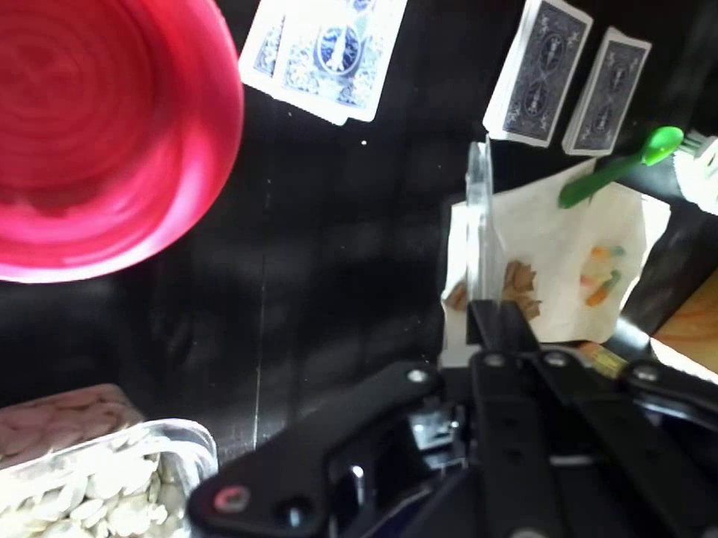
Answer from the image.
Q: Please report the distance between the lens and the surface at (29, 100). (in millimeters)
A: 212 millimeters.
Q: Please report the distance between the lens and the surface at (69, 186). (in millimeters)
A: 230 millimeters.
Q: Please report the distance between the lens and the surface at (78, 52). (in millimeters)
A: 214 millimeters.
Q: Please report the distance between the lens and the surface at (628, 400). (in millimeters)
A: 100 millimeters.
